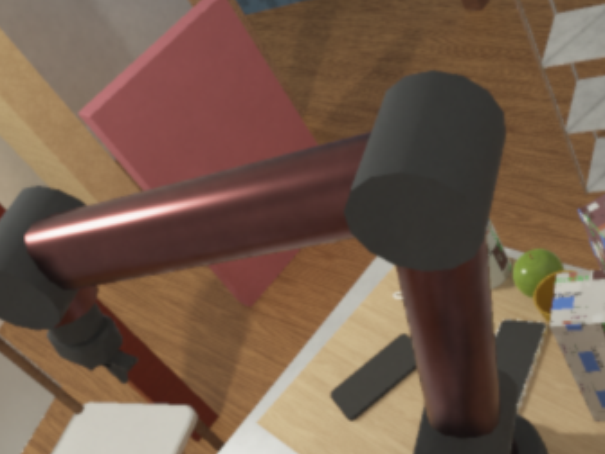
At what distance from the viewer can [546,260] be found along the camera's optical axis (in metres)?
1.14

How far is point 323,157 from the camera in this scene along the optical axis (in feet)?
2.26

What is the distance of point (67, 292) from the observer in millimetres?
938

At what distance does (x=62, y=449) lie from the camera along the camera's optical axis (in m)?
2.25

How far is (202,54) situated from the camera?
2.70m

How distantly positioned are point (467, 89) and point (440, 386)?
12.70 inches

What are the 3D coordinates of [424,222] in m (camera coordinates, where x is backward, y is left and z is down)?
(-0.624, -0.092, -0.004)

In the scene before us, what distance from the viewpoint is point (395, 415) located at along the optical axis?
1163 mm

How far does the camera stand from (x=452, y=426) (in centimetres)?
87.9

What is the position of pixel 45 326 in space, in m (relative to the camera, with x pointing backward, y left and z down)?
(-0.962, 0.281, 0.111)

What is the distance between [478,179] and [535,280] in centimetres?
56.8

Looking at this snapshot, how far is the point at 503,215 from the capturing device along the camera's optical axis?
2.73m

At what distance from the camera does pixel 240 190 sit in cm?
73.7

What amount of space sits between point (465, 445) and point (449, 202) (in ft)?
1.29

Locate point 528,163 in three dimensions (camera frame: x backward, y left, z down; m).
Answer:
(-2.847, -0.788, -0.226)
